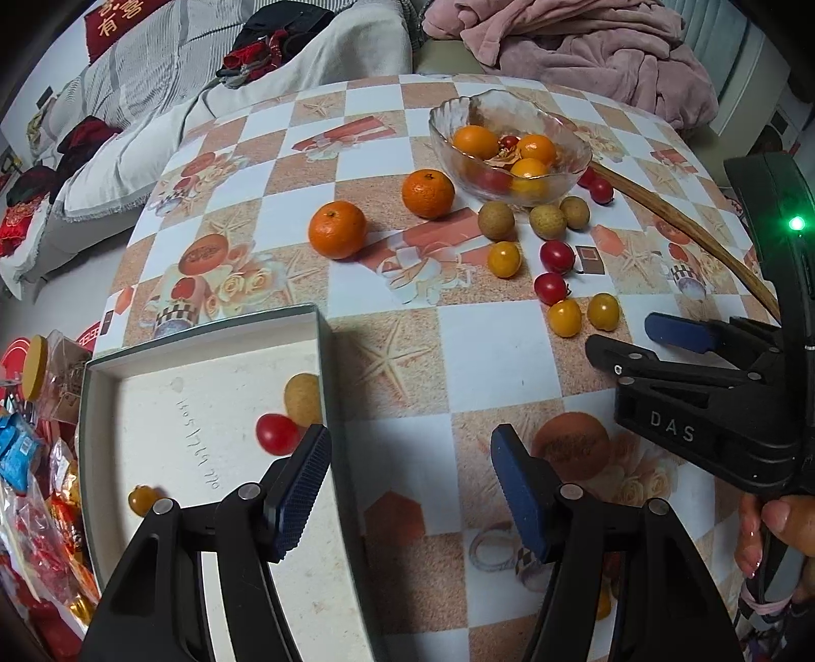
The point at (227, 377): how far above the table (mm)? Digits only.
0
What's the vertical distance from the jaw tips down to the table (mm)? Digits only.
32
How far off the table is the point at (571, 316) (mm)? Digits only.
16
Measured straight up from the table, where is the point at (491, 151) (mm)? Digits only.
22
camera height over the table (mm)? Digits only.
167
